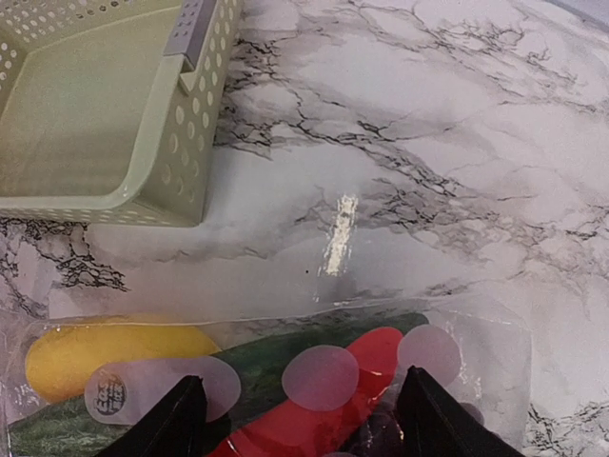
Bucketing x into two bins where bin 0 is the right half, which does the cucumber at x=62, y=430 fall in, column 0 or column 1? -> Column 1.
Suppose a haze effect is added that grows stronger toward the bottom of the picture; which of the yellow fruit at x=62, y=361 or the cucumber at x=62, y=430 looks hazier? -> The cucumber.
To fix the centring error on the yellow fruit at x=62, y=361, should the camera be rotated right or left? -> Left.
